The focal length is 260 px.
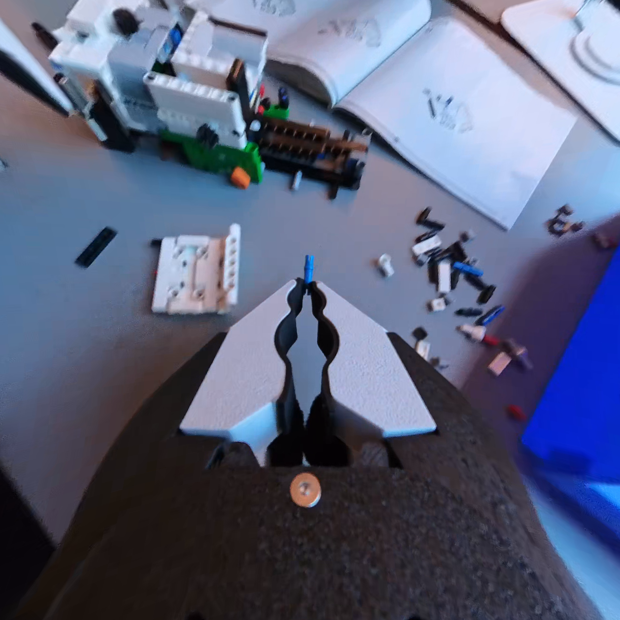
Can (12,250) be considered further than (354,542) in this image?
Yes

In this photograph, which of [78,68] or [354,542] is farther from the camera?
[78,68]

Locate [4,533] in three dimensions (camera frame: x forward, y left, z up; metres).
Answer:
(0.138, 0.162, -0.118)

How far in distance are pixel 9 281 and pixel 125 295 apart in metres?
0.074

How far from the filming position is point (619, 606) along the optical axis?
0.505 feet

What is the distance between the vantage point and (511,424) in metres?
0.178

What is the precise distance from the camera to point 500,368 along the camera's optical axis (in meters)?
0.185

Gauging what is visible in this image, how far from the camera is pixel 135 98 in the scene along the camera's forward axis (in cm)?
16.6

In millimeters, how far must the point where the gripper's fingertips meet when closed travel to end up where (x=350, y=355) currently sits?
75

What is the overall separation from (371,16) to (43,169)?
0.321 m

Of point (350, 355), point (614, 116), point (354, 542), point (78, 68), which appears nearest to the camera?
point (354, 542)

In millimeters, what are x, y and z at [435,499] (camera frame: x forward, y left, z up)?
(48, -23, -35)

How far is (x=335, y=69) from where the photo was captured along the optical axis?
0.229 meters

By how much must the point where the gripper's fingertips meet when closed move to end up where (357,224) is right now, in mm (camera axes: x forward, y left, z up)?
(60, -40, 55)

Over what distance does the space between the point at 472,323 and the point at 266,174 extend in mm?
203

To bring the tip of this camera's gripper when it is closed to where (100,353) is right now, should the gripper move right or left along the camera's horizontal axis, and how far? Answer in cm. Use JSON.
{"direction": "left", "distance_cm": 13.4}

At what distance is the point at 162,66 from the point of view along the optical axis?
168 mm

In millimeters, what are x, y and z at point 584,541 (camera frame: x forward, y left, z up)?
(162, -171, -144)

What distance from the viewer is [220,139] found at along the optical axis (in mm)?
179

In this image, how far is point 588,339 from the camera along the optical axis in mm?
184

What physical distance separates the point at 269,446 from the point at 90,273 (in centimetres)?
16.9

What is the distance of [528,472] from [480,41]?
40.1 cm

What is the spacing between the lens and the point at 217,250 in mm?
186

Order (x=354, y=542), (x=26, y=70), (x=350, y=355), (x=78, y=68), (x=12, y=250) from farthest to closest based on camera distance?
1. (x=12, y=250)
2. (x=78, y=68)
3. (x=26, y=70)
4. (x=350, y=355)
5. (x=354, y=542)

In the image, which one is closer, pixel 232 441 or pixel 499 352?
pixel 232 441

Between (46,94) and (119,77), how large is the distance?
4.4 centimetres

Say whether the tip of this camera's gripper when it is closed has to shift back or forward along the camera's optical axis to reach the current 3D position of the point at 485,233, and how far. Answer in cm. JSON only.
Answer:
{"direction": "forward", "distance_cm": 6.9}
